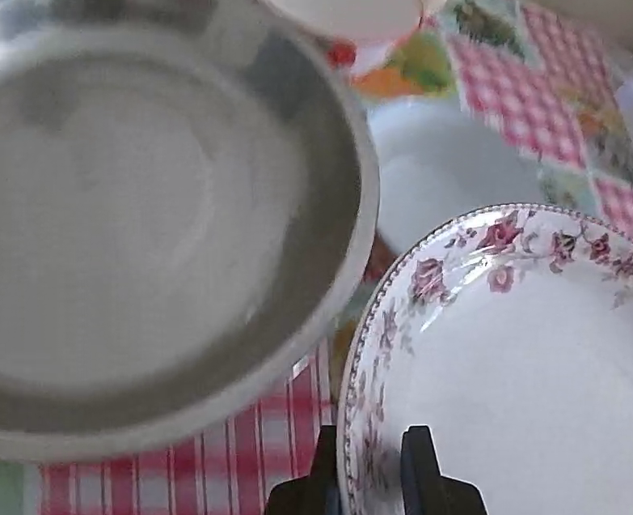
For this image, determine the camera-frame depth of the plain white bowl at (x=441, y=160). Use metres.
Looks like 0.263 metres.
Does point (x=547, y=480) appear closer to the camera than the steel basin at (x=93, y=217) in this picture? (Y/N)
Y
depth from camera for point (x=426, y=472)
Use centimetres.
Roughly 8.9 centimetres from the viewpoint.
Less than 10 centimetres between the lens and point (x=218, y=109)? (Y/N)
N
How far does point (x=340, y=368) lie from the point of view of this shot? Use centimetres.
Estimated at 22.2 centimetres.
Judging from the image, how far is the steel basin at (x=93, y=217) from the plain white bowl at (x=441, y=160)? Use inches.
About 7.1 inches, straight-line.
